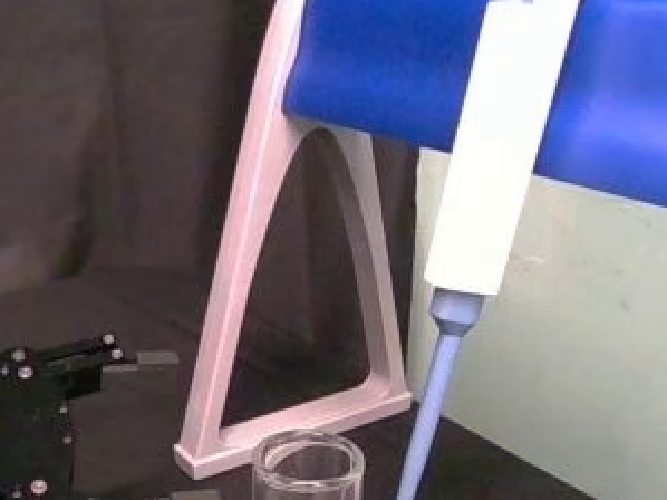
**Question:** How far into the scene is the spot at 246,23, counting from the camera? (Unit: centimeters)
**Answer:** 80.3 cm.

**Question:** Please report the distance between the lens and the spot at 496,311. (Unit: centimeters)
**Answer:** 92.7 cm.

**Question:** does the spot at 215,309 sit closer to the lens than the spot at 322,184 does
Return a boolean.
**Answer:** True

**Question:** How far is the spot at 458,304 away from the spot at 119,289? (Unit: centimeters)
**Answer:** 49.5 cm.

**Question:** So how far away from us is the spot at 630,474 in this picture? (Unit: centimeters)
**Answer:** 84.8 cm.

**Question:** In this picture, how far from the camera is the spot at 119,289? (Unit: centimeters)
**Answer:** 76.8 cm.

